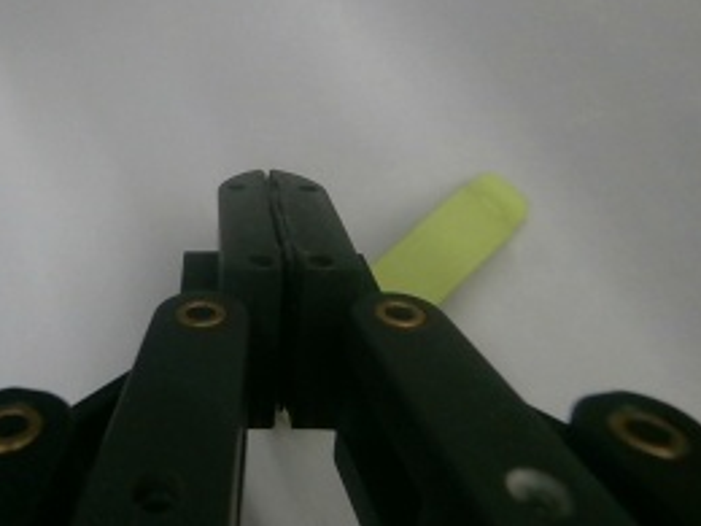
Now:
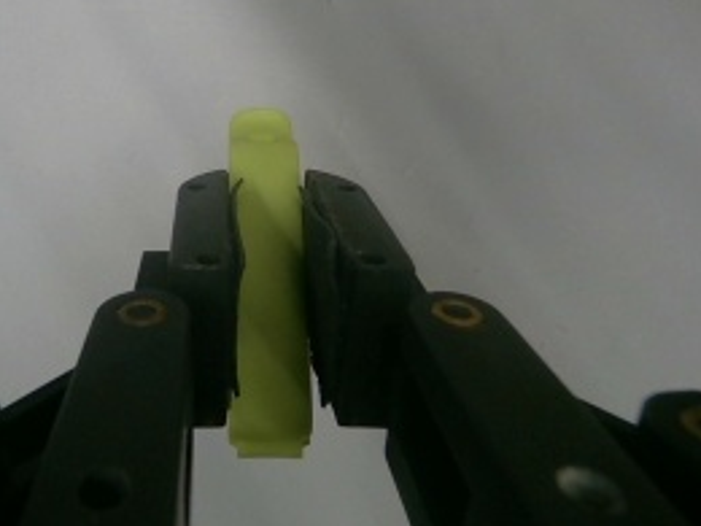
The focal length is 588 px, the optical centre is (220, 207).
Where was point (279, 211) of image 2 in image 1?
moved
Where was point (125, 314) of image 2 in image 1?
on the gripper
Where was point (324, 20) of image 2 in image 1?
out of view
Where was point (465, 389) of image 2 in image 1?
on the gripper
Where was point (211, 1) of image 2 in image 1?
out of view
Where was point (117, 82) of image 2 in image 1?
out of view
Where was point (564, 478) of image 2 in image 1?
on the gripper
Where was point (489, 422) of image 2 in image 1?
on the gripper
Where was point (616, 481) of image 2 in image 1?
on the gripper
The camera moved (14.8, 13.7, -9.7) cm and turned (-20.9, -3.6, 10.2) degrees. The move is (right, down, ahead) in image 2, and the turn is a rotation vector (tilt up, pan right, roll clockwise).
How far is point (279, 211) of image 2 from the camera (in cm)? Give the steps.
Same point in image 1: it moved, so can't triangulate
Depth ≈ 9.2 cm
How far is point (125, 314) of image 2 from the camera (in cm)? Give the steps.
Same point in image 1: it moves with the camera, so can't triangulate
Depth ≈ 6.8 cm
